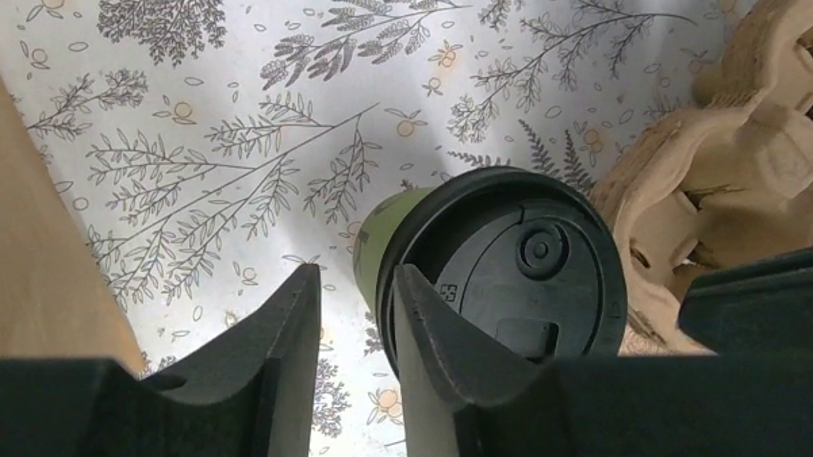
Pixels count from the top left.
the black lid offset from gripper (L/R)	right by 43 millimeters
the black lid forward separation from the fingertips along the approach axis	24 millimeters
